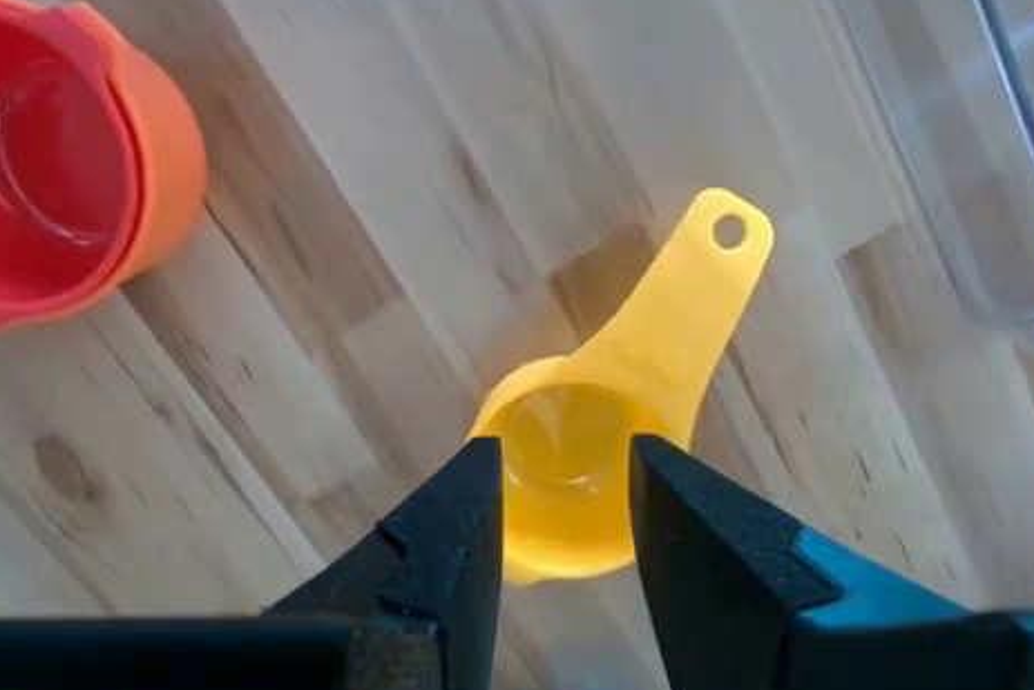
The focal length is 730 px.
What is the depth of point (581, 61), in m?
0.232
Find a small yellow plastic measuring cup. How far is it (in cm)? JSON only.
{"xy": [559, 405], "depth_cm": 26.4}
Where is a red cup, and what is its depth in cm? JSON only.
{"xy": [12, 130], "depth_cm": 23.0}
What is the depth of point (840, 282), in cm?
25.2
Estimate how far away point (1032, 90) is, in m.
0.231
